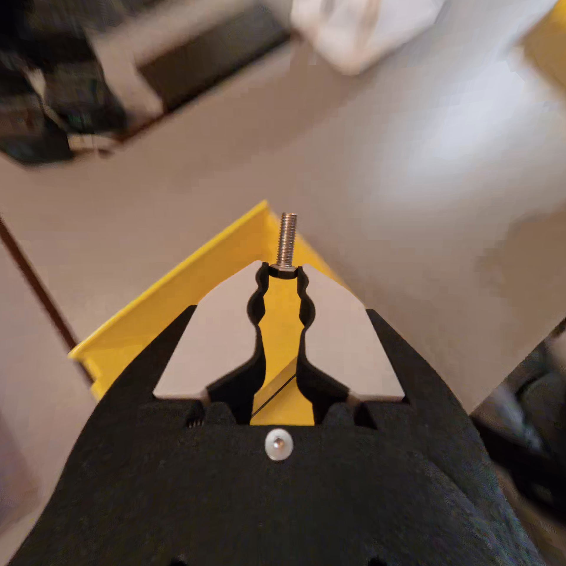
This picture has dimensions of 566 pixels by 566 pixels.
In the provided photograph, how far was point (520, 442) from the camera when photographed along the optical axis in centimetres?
43.7

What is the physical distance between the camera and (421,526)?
0.130 ft

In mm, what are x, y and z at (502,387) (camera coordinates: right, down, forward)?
(387, 183, 418)

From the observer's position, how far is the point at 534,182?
1.203 feet

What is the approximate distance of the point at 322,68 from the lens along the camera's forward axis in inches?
15.26

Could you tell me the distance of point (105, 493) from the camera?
43 mm

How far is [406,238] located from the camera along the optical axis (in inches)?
13.54

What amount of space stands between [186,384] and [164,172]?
370 millimetres

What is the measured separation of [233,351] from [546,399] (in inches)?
16.77

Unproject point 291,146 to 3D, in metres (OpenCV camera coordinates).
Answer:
(0.013, -0.209, 0.362)

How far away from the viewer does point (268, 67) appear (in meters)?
0.384

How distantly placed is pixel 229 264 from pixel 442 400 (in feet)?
0.782

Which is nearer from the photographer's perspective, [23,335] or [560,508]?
[23,335]

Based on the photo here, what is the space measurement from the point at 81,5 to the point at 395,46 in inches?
73.74

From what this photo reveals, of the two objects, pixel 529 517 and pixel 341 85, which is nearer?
pixel 341 85

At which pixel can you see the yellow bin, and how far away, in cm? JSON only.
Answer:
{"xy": [171, 306], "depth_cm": 25.3}

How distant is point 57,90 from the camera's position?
0.299m

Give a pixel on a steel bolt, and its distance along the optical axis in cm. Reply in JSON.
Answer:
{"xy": [286, 237], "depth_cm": 13.2}

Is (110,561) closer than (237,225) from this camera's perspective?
Yes
